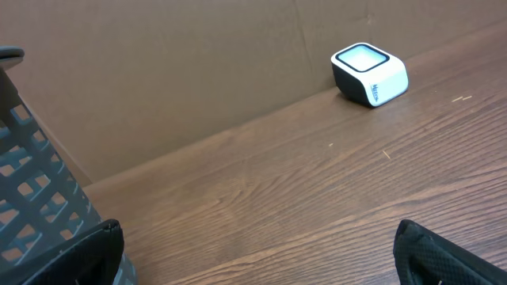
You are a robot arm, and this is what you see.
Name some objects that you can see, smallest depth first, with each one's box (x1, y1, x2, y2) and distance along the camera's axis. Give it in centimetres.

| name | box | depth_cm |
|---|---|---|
| gray plastic basket | [0, 68, 137, 284] | 19.6 |
| white and black cube | [331, 43, 409, 107] | 45.3 |

